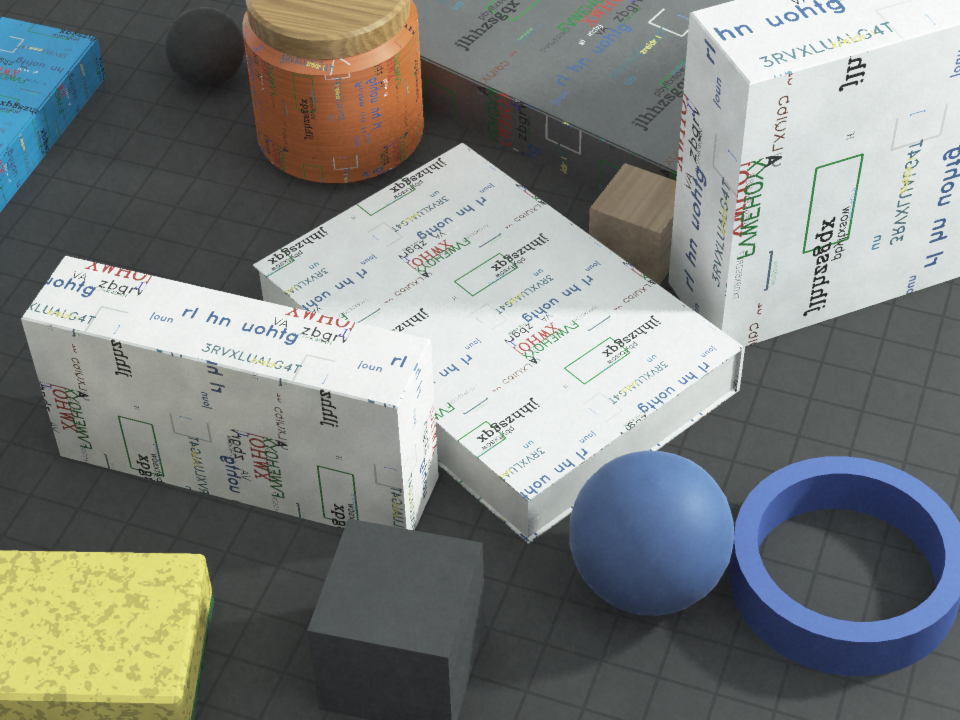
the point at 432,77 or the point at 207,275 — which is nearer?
the point at 207,275

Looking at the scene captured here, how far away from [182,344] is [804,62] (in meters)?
0.278

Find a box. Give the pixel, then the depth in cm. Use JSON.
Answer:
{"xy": [236, 395], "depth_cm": 74.1}

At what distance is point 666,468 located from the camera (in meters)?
0.720

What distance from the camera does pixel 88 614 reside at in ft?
2.361

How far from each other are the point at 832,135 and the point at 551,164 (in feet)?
0.666

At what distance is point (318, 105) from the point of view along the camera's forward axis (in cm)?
89.4

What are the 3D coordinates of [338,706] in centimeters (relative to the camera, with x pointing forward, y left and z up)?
(71.8, 5.6, -13.7)

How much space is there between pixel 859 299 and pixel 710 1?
8.35 inches

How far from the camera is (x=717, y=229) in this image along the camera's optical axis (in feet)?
2.652

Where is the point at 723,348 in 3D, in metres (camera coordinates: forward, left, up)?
(0.814, -0.109, 0.005)

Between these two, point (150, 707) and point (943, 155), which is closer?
point (150, 707)

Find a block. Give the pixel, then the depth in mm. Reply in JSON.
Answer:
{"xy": [397, 624], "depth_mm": 685}

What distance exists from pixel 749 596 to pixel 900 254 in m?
0.205

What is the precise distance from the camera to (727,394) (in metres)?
0.833

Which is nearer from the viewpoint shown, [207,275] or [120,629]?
[120,629]

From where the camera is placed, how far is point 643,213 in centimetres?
86.4

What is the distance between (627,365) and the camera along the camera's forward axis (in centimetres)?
80.8

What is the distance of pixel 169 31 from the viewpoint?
974mm
